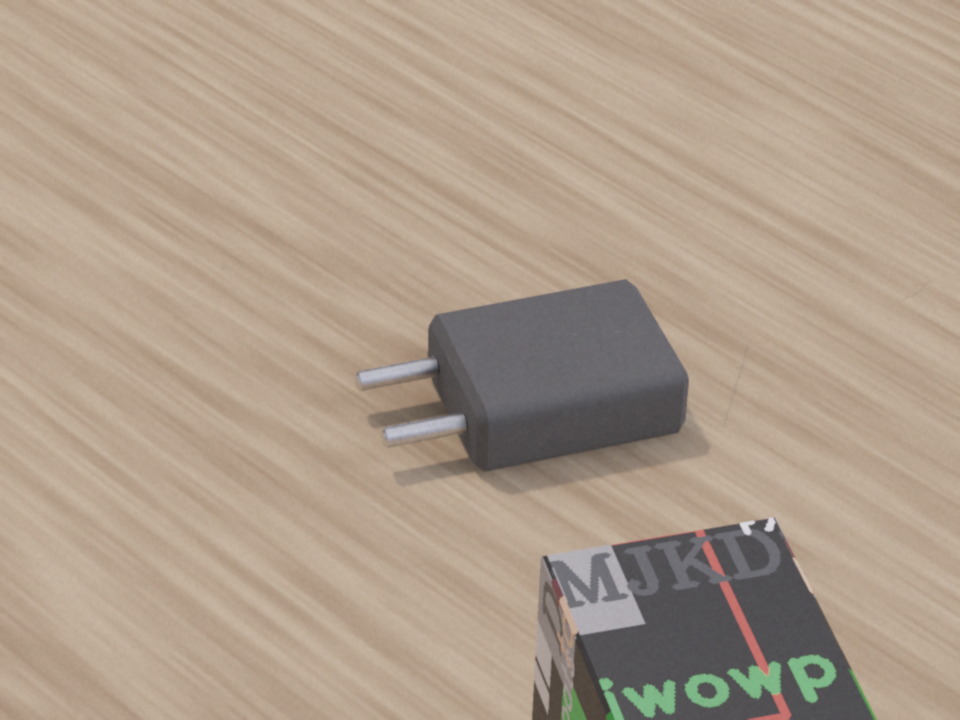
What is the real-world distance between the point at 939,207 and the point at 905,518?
0.359 ft

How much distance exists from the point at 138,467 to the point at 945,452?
17.0 cm

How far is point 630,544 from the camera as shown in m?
0.500

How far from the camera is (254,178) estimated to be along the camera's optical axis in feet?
2.353

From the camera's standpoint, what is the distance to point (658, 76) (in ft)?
2.475

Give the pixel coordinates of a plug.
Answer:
[545,376]

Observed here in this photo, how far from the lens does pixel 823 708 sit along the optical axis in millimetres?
472

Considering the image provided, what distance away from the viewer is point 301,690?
1.937 ft

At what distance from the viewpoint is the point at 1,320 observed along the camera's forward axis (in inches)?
26.55

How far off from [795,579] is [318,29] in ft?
1.018

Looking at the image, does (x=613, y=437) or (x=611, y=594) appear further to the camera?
(x=613, y=437)

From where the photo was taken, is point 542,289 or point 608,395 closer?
point 608,395

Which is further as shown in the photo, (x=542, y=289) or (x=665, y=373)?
(x=542, y=289)

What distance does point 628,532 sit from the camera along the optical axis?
62.7 cm

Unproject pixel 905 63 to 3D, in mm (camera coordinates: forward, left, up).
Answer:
(762, -106, 74)

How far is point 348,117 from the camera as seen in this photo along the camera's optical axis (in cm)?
73.7

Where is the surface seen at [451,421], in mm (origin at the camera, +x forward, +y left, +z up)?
(636, 6, -13)

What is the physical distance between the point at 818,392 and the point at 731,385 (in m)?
0.019
